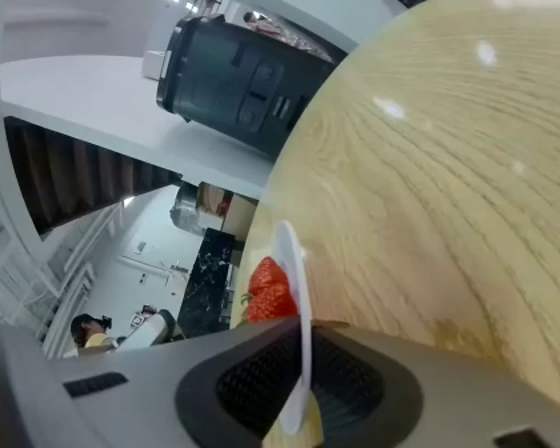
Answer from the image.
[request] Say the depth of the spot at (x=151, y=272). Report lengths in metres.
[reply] 2.901 m or so.
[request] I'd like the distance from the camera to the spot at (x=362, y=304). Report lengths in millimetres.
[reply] Approximately 114 mm.
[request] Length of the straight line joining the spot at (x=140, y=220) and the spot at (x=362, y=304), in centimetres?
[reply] My estimate is 400.1 cm.
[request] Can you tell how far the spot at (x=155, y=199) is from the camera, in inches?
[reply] Close to 139.9 in.
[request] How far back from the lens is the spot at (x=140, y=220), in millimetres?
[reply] The depth is 3244 mm.
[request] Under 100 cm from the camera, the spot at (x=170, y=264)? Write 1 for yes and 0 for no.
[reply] 0
